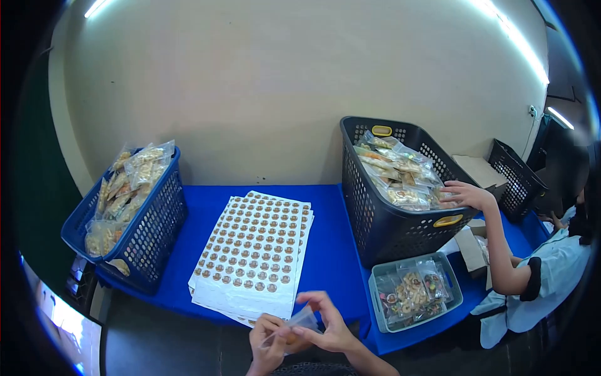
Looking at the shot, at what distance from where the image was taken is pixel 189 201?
2.661 ft

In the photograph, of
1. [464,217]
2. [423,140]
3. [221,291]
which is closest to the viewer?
[464,217]

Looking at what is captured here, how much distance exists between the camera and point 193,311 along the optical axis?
44.1 cm

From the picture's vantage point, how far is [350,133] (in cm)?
78.3

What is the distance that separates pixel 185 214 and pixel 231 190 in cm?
25.9

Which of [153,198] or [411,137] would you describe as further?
[411,137]

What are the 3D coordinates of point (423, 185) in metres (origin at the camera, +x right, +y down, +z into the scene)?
(0.398, 0.013, 0.561)

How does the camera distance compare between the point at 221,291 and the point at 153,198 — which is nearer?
the point at 153,198

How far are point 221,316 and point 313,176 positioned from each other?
72.1 centimetres

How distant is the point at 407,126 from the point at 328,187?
49.0cm

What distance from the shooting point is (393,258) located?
0.506m

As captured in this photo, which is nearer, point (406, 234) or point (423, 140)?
point (406, 234)

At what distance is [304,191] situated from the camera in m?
0.936

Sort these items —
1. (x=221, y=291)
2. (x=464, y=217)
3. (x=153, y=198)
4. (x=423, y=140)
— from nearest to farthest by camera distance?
1. (x=464, y=217)
2. (x=153, y=198)
3. (x=221, y=291)
4. (x=423, y=140)

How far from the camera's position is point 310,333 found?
0.672 ft

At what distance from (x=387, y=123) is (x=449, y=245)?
0.612m

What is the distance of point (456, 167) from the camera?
0.549m

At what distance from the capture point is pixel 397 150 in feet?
2.202

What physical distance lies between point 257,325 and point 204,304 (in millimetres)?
401

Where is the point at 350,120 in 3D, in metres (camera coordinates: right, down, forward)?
(0.186, -0.253, 0.749)

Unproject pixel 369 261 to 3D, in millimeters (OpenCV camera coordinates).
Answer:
(203, 251, 548)

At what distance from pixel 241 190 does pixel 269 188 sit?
0.139 m

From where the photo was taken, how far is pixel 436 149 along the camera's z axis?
0.660 meters
